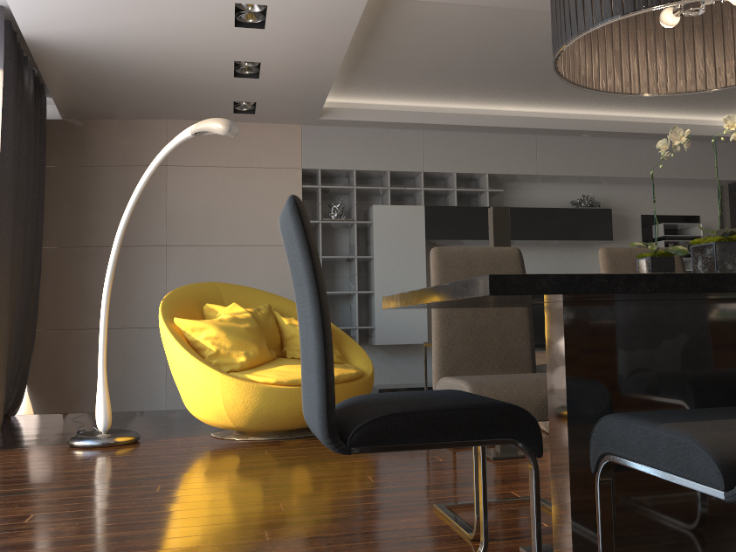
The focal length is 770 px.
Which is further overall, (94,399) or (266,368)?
(94,399)

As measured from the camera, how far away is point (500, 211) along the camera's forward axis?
12.9 ft

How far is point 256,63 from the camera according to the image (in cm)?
541

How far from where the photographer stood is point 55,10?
4483 millimetres

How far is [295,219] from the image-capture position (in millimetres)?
1698

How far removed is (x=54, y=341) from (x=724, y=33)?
6.01 meters

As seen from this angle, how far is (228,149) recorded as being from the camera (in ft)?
22.5

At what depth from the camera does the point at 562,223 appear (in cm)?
737

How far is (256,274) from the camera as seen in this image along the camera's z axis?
6833mm

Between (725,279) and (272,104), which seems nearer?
(725,279)

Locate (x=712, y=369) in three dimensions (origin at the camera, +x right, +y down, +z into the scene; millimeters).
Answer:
(917, 248, 1988)

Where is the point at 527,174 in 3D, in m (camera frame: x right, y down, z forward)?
(1.55, -0.99, 7.34)

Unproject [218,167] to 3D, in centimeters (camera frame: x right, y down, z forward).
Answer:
(-130, -96, 684)

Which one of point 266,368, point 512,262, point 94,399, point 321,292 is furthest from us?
point 94,399

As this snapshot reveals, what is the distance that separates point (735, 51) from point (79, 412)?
235 inches

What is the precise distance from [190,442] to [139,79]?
2695mm

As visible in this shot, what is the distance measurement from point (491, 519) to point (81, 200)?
5224 millimetres

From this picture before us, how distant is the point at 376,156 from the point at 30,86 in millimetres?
2866

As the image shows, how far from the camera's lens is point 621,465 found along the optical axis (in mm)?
1538

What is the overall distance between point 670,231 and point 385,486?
20.1 ft

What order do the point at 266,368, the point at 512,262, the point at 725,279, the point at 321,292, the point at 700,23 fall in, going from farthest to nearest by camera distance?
the point at 266,368, the point at 512,262, the point at 700,23, the point at 321,292, the point at 725,279

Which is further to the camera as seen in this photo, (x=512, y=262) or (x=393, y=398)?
(x=512, y=262)

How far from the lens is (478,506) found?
232 centimetres
